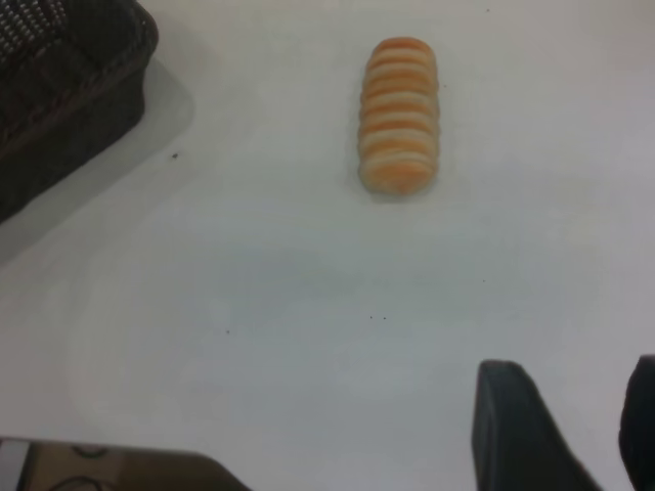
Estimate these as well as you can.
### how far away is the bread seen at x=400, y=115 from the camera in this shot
about 18.6 in

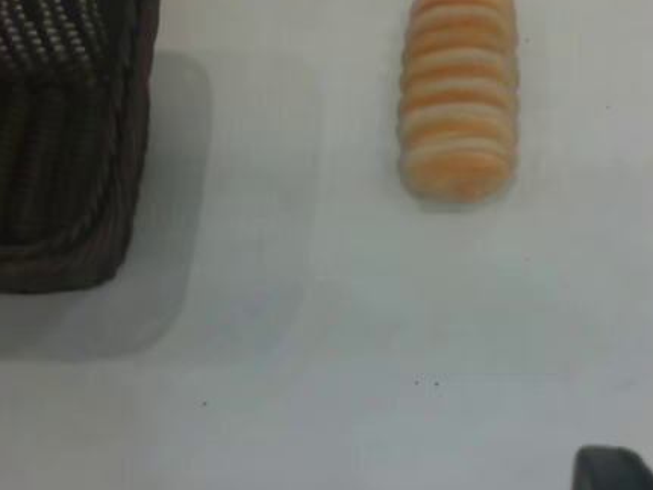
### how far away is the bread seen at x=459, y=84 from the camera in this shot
about 18.6 in

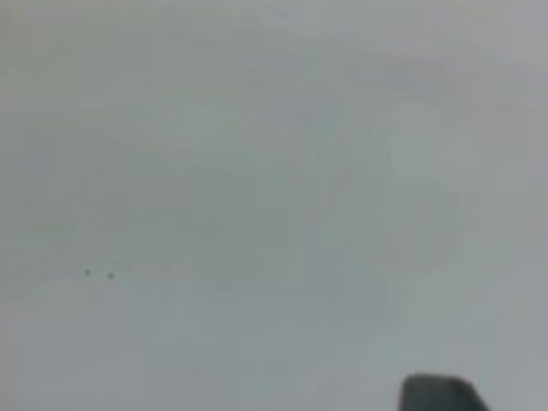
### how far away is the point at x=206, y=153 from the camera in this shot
about 18.9 in

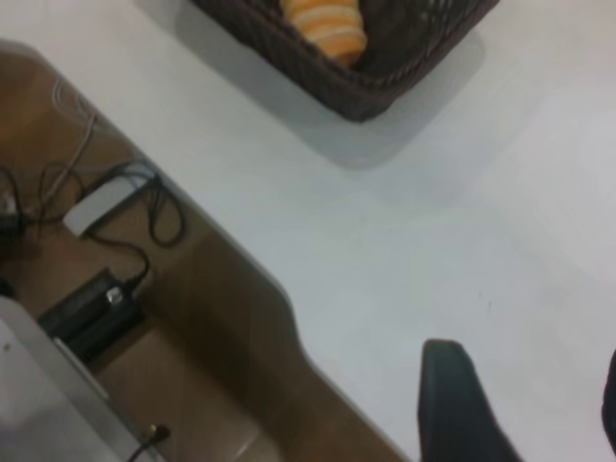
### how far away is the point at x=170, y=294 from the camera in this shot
about 60.3 in

